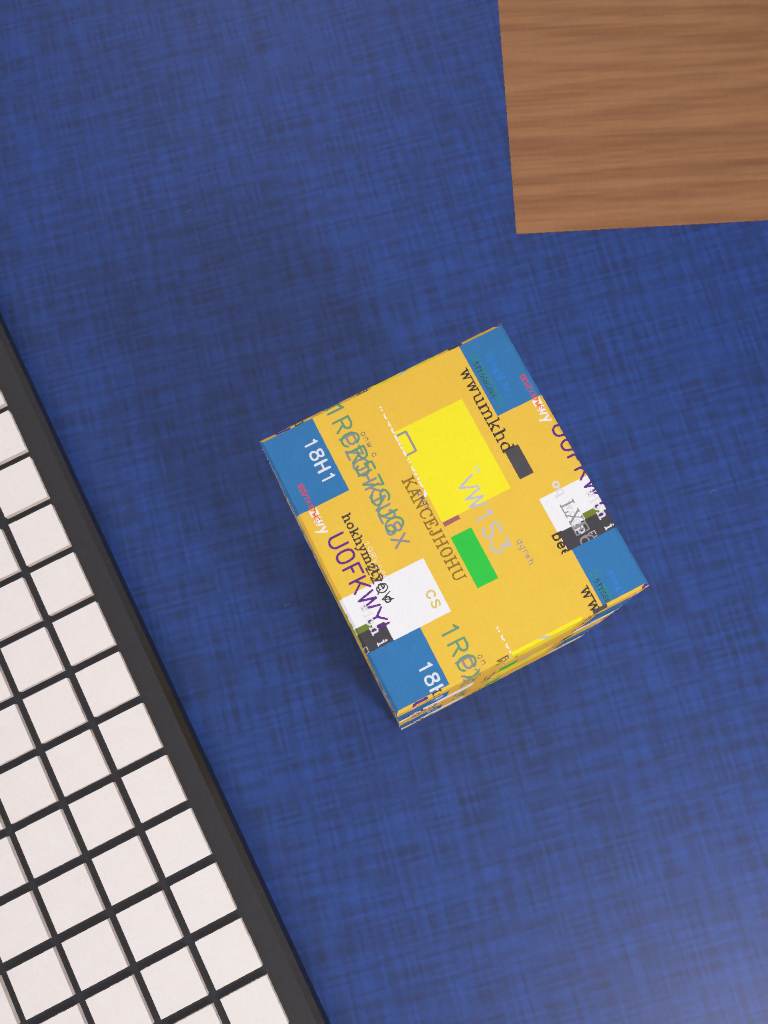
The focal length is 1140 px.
What's the camera depth reading for the box at (453, 524) in metres? Tell me briefly. Looks like 0.283 m.
Tell me how far it is between the box at (453, 524) and pixel (178, 209). (in metres) Tell me briefly. Approximately 0.215 m.
Determine whether pixel (307, 559) is positioned at a distance of less than 0.2 m from the camera. Answer yes or no. No.
Do you think pixel (178, 209) or pixel (256, 970) is closer to the camera? Answer in a sentence. Pixel (256, 970) is nearer.
Report the depth value at pixel (71, 484). (in metres) Tell me briefly. Estimated at 0.400 m.
Find the depth of pixel (303, 930). (in metres) Tell me briefly. About 0.379 m from the camera.
Check whether the distance from the camera to pixel (516, 65) is below 0.2 m. Answer yes or no. No.
How far does the camera sit from pixel (338, 446) in metres? Answer in a sentence. Its depth is about 0.288 m.
